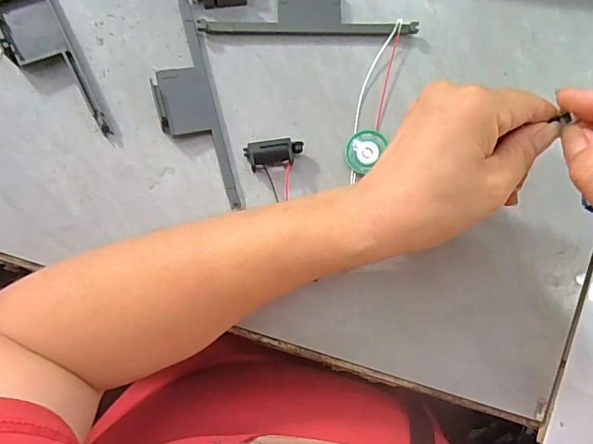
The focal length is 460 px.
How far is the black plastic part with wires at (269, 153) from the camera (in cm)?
28.9
